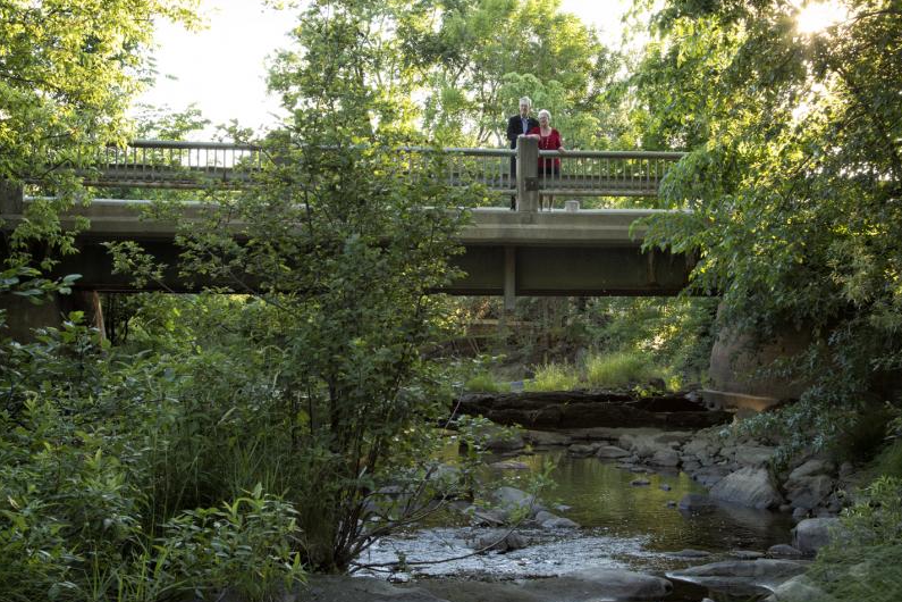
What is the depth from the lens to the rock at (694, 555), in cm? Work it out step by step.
Edge pixels: (672, 554), (711, 554)
True span parallel to the image plane ≈ 34.7 cm
Apparent span = 711 - 672 = 39 px
Focal length ≈ 1100 px
Distance = focal length × true span / apparent span = 1100 × 34.7 / 39 = 978.7 cm
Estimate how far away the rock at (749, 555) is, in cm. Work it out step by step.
Edge pixels: (729, 553), (764, 555)
True span parallel to the image plane ≈ 32.5 cm
Apparent span = √((764 - 729)² + (555 - 553)²) = 35 px
Distance = focal length × true span / apparent span = 1100 × 32.5 / 35 = 1021.4 cm
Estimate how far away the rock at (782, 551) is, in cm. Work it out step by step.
Edge pixels: (767, 551), (802, 553)
True span parallel to the image plane ≈ 32.4 cm
Apparent span = √((802 - 767)² + (553 - 551)²) = 35 px
Distance = focal length × true span / apparent span = 1100 × 32.4 / 35 = 1018.3 cm
